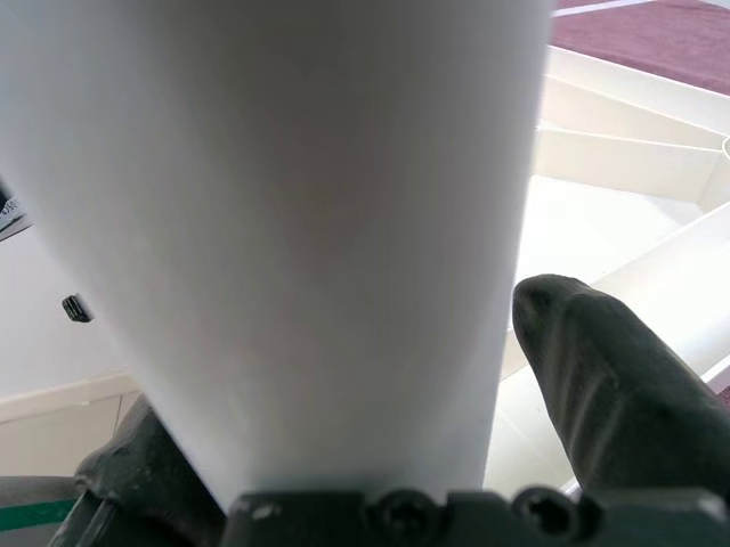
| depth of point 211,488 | 7.5 centimeters. |
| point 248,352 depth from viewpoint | 6.0 centimeters. |
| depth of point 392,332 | 6.0 centimeters. |
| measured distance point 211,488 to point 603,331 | 6.7 centimeters. |
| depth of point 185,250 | 5.4 centimeters. |
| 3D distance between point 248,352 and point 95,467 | 2.9 centimeters. |
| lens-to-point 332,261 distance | 5.4 centimeters. |
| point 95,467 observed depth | 6.5 centimeters. |
